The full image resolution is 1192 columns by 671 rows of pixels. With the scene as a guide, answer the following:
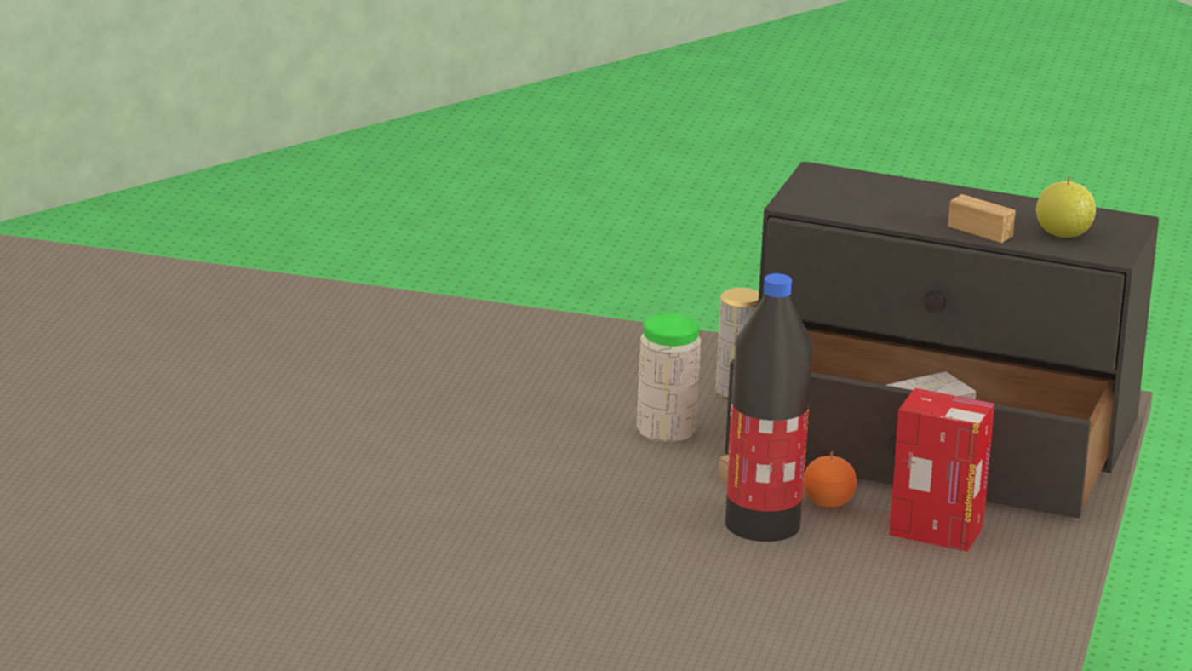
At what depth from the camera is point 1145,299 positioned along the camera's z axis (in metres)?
4.489

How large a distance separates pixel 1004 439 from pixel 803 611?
372mm

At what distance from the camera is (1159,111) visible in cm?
726.8

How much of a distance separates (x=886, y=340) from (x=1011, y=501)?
39.4cm

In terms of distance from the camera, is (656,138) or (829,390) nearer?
(829,390)

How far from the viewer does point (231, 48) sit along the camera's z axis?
266.22 inches

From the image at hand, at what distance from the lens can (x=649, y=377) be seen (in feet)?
14.593

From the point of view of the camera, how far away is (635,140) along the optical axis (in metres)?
7.027

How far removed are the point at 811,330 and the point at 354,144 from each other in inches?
100.13

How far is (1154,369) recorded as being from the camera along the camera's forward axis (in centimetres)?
616.5

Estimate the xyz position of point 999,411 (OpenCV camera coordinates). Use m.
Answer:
(0.469, 0.089, 4.304)

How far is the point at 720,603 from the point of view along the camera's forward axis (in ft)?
13.512

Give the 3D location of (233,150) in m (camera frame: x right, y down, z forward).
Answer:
(-0.671, -0.343, 6.848)

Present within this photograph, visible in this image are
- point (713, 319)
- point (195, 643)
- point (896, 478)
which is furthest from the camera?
point (713, 319)

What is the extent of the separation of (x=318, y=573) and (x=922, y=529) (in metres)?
0.698

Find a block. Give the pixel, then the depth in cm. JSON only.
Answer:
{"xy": [981, 218], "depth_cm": 440.1}

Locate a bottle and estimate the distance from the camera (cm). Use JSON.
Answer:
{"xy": [769, 419], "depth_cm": 419.1}

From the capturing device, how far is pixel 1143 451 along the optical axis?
231.51 inches

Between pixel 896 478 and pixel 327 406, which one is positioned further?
pixel 327 406
